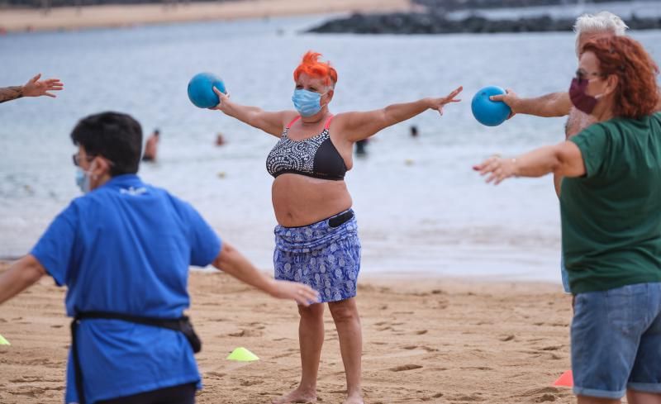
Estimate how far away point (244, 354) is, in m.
12.436
